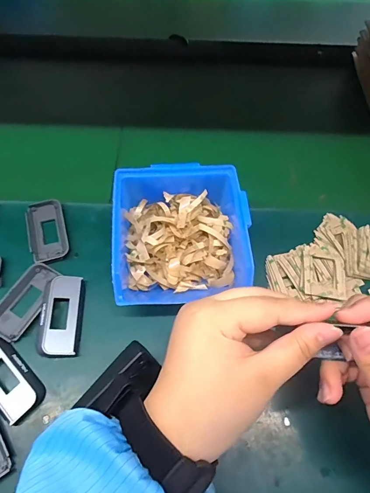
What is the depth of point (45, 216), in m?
0.362
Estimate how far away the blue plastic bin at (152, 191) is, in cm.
34.1
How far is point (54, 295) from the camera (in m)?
0.315
